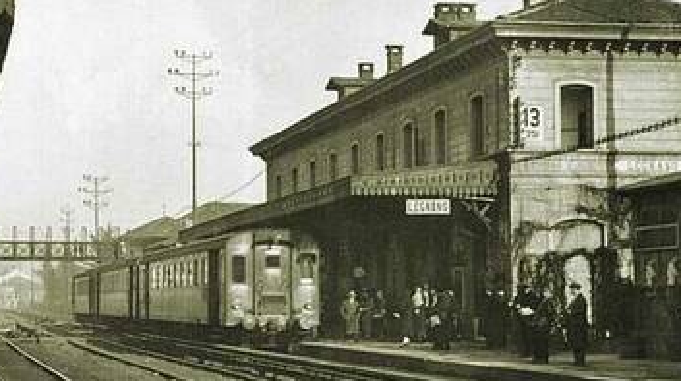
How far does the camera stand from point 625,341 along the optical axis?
2294 cm

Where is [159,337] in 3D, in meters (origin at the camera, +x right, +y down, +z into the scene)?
(-5.67, 4.61, 42.32)

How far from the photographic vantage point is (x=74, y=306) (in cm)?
7390

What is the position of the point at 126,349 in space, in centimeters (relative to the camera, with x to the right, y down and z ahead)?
(-580, 431, 3662)

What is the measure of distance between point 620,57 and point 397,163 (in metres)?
8.83

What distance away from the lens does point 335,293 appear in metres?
40.5

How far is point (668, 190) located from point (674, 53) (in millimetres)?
11875

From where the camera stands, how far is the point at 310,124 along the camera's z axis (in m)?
48.1

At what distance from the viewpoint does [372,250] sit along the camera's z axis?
40.3 metres

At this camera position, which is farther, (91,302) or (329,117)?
(91,302)

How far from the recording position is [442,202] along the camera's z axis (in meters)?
29.2

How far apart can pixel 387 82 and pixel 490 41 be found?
7644mm

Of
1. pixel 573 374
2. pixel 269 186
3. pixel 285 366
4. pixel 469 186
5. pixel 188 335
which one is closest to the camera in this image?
pixel 573 374

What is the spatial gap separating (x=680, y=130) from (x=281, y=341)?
10656 millimetres

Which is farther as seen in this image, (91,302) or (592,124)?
(91,302)

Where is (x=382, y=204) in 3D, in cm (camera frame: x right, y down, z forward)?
(94, 31, 3082)

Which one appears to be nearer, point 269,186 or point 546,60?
point 546,60

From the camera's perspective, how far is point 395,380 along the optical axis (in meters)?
19.8

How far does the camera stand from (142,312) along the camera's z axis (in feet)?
143

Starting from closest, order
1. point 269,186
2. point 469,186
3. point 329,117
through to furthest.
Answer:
1. point 469,186
2. point 329,117
3. point 269,186

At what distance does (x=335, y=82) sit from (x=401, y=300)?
43.2 feet

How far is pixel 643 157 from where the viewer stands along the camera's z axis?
32.0m

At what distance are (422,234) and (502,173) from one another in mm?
5272
